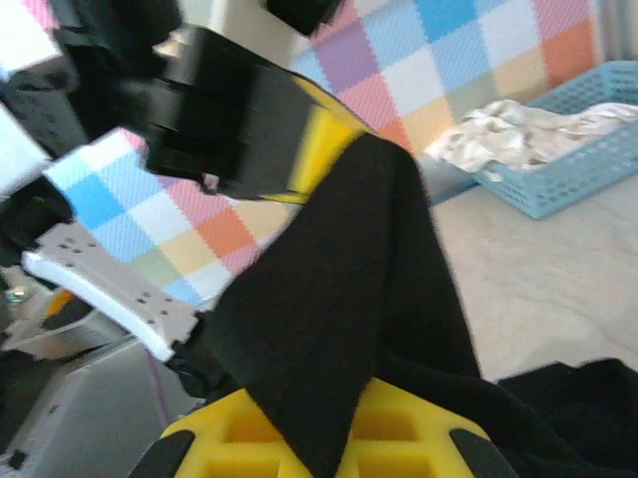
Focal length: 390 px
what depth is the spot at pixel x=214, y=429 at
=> 64 mm
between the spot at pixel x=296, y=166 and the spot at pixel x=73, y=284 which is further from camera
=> the spot at pixel x=73, y=284
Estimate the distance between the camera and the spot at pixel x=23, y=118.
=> 264 mm
